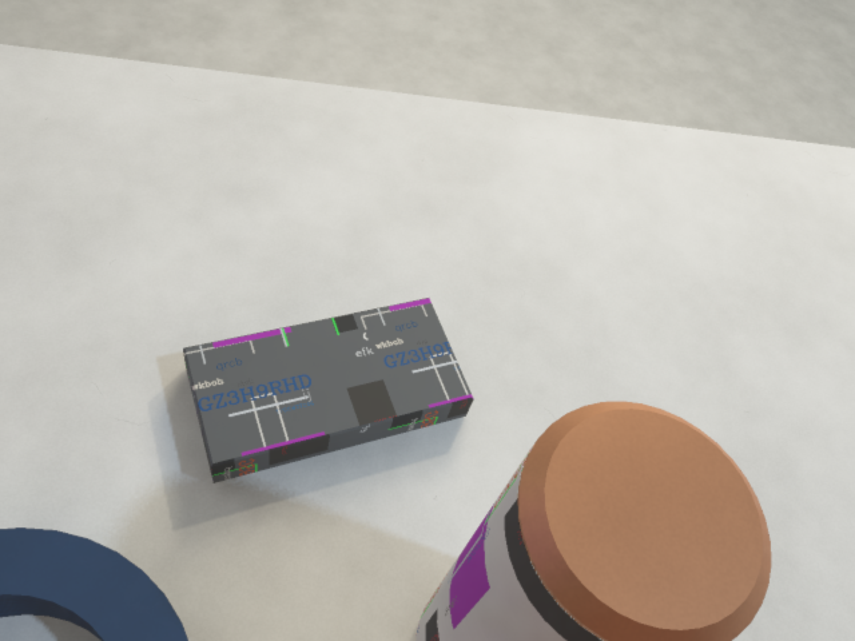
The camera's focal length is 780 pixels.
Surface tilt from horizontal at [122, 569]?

0 degrees

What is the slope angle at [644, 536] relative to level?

0 degrees

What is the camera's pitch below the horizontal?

54 degrees

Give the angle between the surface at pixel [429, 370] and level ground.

0 degrees

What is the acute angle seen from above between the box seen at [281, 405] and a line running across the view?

21 degrees

